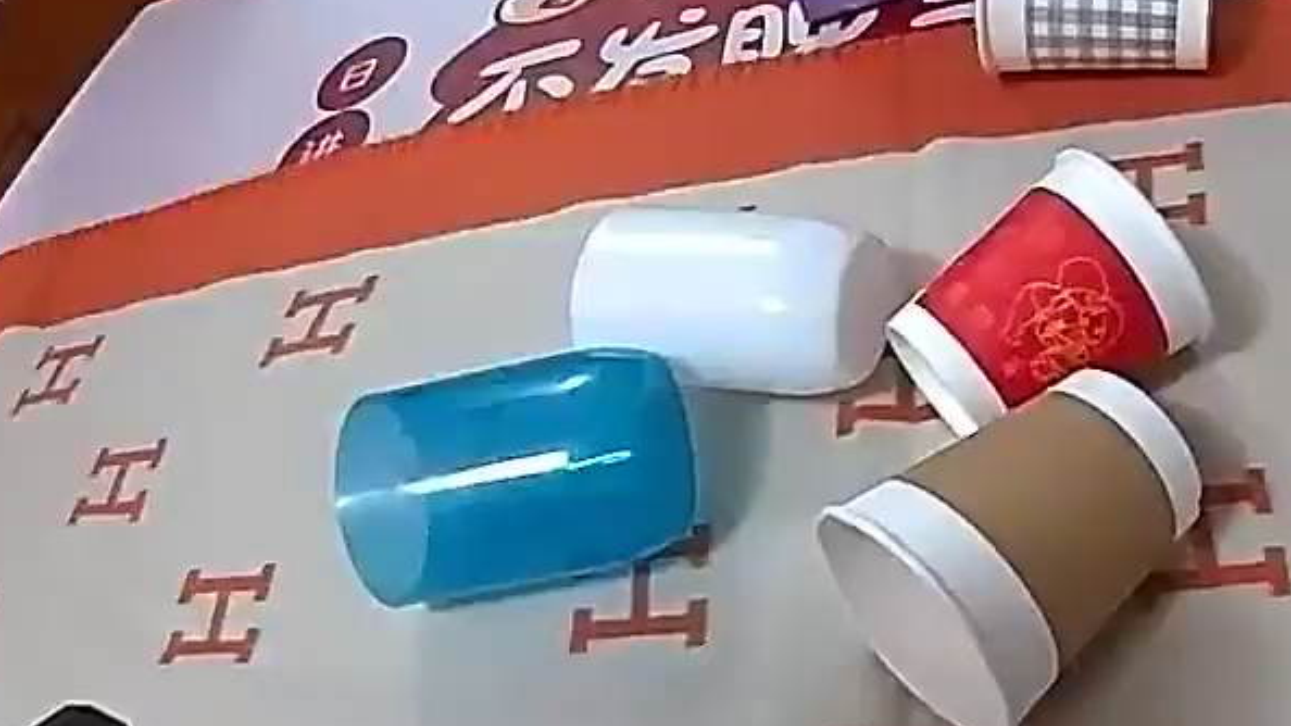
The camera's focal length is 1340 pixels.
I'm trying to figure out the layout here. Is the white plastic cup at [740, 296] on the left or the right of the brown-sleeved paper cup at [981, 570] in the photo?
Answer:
left
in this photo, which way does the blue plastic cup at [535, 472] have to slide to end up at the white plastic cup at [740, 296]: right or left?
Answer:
right
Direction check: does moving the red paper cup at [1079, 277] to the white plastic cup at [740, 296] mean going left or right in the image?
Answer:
left
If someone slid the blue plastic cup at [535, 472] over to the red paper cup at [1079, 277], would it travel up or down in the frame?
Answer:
up
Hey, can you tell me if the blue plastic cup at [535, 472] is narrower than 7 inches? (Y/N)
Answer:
Y
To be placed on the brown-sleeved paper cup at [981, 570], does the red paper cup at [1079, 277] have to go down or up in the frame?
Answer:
down
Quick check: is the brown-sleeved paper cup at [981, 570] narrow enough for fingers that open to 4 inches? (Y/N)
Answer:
Y
